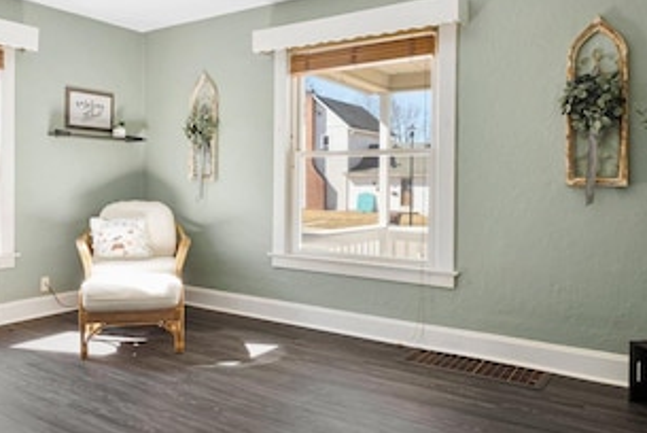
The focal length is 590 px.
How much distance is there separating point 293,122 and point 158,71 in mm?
1512

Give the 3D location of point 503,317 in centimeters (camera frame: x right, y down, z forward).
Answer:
(106, 60, 372)

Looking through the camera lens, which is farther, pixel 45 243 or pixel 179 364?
pixel 45 243

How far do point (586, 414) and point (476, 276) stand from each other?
3.49ft

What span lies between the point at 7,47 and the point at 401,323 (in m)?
3.42

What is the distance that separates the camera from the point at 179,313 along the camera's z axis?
3.68 meters

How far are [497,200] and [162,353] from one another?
2.26 meters

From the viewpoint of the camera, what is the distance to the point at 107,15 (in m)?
4.69

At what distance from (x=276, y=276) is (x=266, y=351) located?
897mm

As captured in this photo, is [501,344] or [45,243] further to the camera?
[45,243]

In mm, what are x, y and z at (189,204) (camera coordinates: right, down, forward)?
(-1173, -105, 4998)

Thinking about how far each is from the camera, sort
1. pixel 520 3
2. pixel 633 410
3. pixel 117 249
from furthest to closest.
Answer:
pixel 117 249, pixel 520 3, pixel 633 410

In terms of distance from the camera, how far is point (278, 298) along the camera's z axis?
457cm

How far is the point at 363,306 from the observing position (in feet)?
13.8

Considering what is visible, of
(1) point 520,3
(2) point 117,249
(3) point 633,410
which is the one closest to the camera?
(3) point 633,410

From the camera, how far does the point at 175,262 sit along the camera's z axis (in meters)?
4.22

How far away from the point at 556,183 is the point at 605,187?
0.80 ft

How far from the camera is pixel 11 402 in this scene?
2759 millimetres

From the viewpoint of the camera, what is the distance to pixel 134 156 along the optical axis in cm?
514

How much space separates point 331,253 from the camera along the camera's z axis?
14.4ft

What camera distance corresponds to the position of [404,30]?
389 cm

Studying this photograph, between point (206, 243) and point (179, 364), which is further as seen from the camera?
point (206, 243)

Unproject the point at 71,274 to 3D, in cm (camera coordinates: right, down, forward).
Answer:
(-207, 47, 463)
